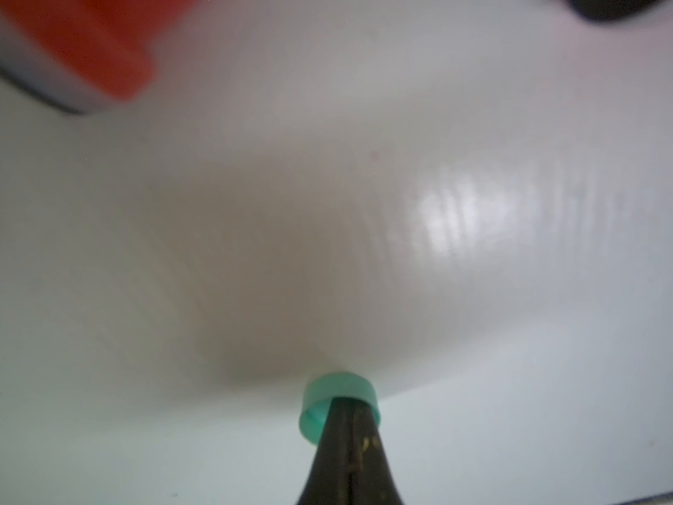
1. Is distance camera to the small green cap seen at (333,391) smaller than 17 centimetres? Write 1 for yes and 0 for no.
1
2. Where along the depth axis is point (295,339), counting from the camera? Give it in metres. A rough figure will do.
Estimated at 0.08 metres.
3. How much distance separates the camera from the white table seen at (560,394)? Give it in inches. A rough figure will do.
Its depth is about 4 inches.
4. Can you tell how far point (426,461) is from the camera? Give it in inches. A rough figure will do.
The camera is 5 inches from point (426,461).
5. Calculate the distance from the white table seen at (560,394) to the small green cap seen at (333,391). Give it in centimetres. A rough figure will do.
Close to 8 centimetres.
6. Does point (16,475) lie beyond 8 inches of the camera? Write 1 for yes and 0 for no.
0
